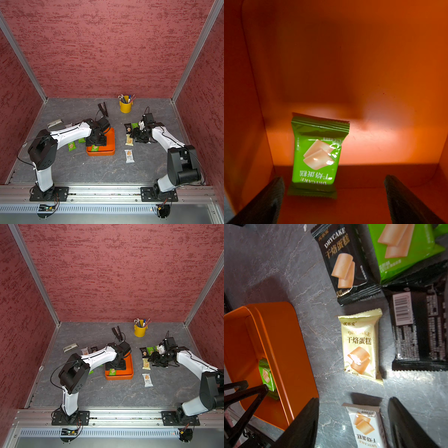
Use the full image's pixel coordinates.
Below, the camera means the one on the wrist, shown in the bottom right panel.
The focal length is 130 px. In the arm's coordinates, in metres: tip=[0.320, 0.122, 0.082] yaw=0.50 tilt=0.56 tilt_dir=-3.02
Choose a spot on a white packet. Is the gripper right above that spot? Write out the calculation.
White packet: pixel (366, 426)
Spot straight below the gripper: (378, 369)
Gap right in the picture ≈ -0.012 m
Gap up in the picture ≈ -0.085 m
Picture right, in the arm's axes = (cos(yaw), sin(yaw)) = (cos(0.50), sin(0.50)) = (0.878, 0.479)
Picture up, in the arm's axes = (-sin(yaw), cos(yaw)) = (-0.479, 0.878)
Move = gap right × picture right + gap up × picture up = -0.012 × (0.878, 0.479) + (-0.085) × (-0.479, 0.878) = (0.030, -0.080) m
New position = tip + move = (0.320, 0.122) + (0.030, -0.080) = (0.350, 0.042) m
Distance to move = √(0.030² + (-0.080)²) = 0.085 m
Lined up (within 0.02 m)? 0.085 ≥ 0.02, so no
